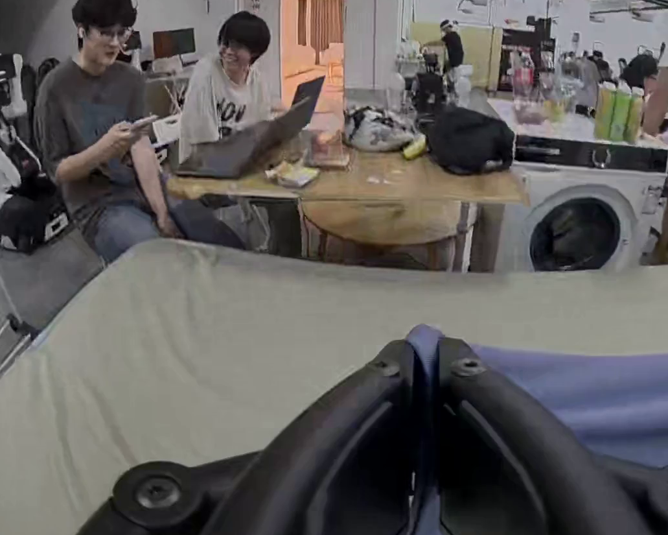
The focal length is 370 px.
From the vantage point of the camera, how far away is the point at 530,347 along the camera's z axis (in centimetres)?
64.2

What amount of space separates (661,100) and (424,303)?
1197 mm

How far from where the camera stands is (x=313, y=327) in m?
0.746

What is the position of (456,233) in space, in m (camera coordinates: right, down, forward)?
(0.421, -0.110, 1.225)

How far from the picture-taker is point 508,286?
805 mm

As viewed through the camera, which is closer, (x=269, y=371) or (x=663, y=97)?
(x=269, y=371)

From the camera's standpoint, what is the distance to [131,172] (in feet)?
3.923

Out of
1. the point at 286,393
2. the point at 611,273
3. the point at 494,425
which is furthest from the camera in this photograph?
the point at 611,273

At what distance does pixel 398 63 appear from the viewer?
4988 mm

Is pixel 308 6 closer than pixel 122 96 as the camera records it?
No

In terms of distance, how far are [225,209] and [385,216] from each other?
0.599 m

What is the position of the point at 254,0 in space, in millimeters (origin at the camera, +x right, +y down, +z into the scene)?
(-1481, -4026, 4721)

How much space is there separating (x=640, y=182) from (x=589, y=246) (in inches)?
13.02

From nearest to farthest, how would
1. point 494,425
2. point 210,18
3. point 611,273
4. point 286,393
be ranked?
1. point 494,425
2. point 286,393
3. point 611,273
4. point 210,18

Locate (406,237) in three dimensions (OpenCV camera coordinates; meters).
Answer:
(0.254, -0.105, 1.281)

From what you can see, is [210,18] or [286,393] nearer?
[286,393]

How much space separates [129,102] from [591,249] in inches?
70.87

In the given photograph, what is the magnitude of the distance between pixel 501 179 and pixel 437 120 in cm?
27.0

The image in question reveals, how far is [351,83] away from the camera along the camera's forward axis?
532.4 cm

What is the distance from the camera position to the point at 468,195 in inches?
34.03

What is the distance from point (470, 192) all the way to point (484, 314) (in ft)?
1.076

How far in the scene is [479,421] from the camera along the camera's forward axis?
76mm

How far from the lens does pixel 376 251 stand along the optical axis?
1.270 meters
